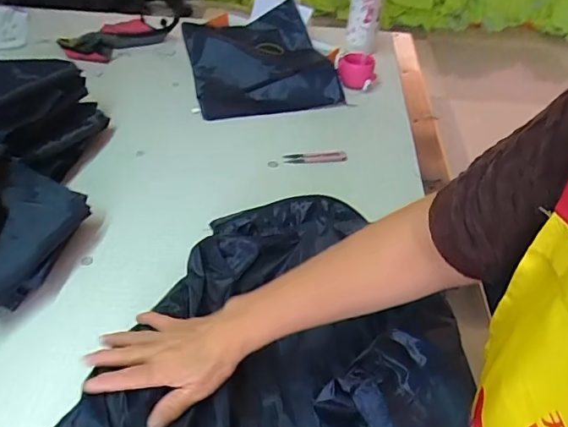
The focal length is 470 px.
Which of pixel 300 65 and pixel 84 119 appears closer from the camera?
pixel 84 119

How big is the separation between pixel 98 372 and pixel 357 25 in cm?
94.0

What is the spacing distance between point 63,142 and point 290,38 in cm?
58.5

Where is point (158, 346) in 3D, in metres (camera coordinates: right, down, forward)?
(-0.124, 0.131, 0.453)

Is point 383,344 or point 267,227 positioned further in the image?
point 267,227

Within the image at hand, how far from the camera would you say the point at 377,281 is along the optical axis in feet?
1.41

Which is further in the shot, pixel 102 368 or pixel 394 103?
pixel 394 103

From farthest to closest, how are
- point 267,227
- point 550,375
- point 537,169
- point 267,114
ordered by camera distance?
point 267,114, point 267,227, point 537,169, point 550,375

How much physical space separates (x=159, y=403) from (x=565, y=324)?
0.33 metres

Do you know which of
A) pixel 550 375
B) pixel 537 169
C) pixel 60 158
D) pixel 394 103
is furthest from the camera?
pixel 394 103

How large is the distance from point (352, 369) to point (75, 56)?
2.973 ft

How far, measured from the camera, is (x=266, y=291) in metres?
0.44

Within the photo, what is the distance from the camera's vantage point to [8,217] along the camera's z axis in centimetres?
55.2

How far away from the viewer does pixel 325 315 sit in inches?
17.35

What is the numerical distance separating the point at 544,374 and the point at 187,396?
0.29m

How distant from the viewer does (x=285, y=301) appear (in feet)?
1.42

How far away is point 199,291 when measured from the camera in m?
0.54

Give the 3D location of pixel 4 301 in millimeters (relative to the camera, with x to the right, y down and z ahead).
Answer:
(-319, 100, 519)

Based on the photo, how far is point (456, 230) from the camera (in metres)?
0.36

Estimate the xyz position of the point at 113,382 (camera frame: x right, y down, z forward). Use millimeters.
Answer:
(-159, 157, 425)

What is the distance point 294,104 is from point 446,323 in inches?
21.00

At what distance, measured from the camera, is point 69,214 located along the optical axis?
1.896ft

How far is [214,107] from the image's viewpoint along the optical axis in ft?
2.85
